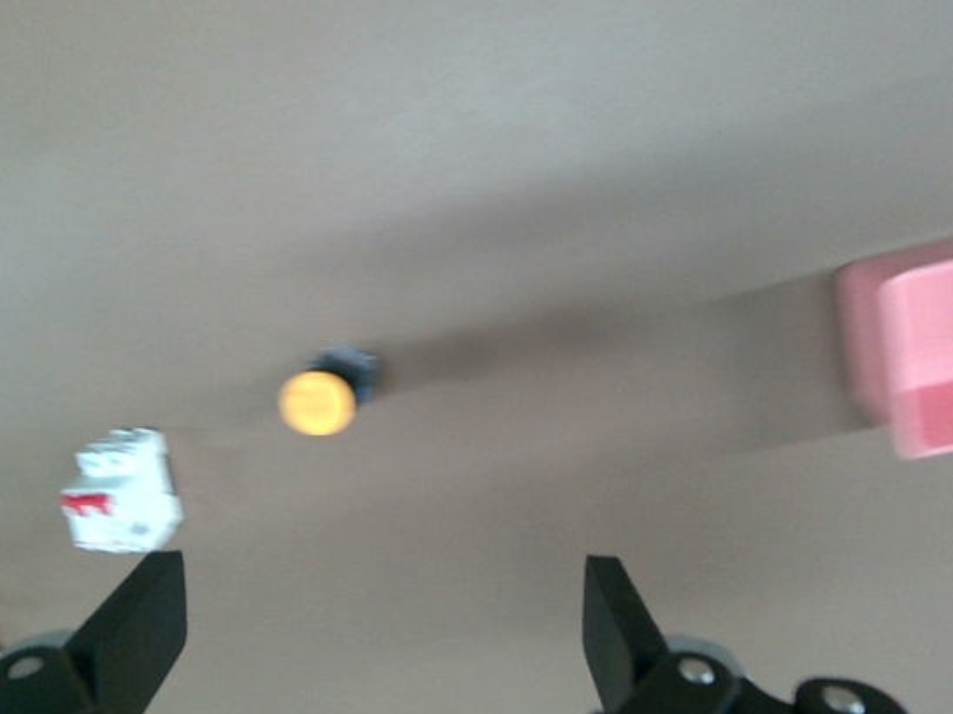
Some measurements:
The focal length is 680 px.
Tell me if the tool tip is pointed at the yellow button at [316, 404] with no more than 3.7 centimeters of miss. No.
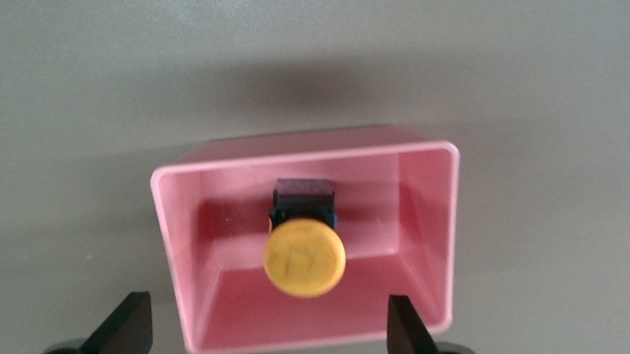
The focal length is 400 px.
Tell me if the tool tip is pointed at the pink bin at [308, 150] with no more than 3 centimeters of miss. No.
